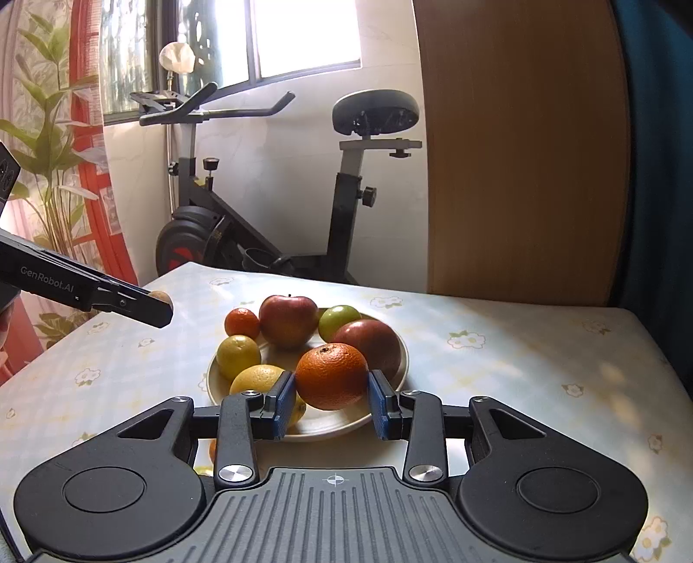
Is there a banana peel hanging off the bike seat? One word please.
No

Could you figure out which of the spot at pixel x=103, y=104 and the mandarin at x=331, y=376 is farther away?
It's the spot at pixel x=103, y=104.

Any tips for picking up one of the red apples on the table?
Grip it around its widest part with gentle, even pressure so it doesn't bruise or slip.

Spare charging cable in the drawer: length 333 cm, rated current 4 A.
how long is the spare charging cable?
333 cm

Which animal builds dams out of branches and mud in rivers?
The beaver

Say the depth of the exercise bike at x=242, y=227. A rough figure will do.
The depth is 97 cm.

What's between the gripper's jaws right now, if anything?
The gripper has an orange citrus fruit between its two fingertips.

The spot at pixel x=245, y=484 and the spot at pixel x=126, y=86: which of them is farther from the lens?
That would be the spot at pixel x=126, y=86.

